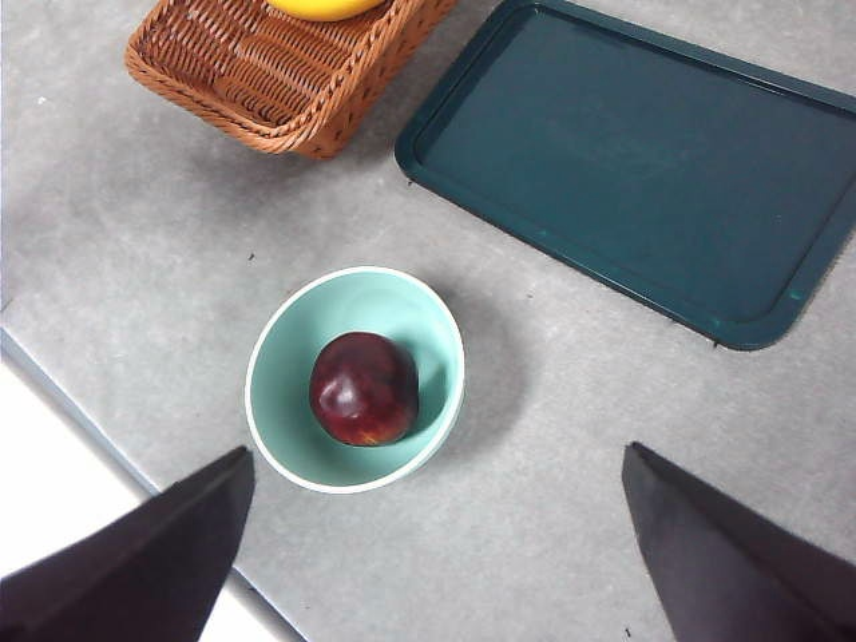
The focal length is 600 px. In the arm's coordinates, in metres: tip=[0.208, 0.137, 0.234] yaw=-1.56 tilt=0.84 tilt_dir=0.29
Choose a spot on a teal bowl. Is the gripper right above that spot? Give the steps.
Teal bowl: at (288, 333)
Going straight down, the gripper lands at: (561, 544)
Error right in the picture: about -0.138 m
Error up in the picture: about 0.108 m
Picture right, in the arm's axes = (cos(yaw), sin(yaw)) = (cos(-1.56), sin(-1.56)) = (0.011, -1.000)
Picture up, in the arm's axes = (-sin(yaw), cos(yaw)) = (1.000, 0.011)
Move = error right * picture right + error up * picture up = -0.138 * (0.011, -1.000) + 0.108 * (1.000, 0.011) = (0.106, 0.139) m
Goal = tip + move = (0.208, 0.137) + (0.106, 0.139) = (0.314, 0.276) m
Distance to move = sqrt(0.106^2 + 0.139^2) = 0.175 m
Lined up (within 0.02 m)? 0.175 >= 0.02, so no
